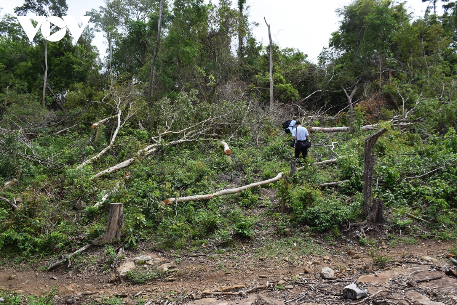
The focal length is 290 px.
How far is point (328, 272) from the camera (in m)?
3.775
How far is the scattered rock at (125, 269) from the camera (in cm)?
416.8
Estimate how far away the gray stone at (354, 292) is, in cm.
309.6
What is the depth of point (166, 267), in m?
4.230
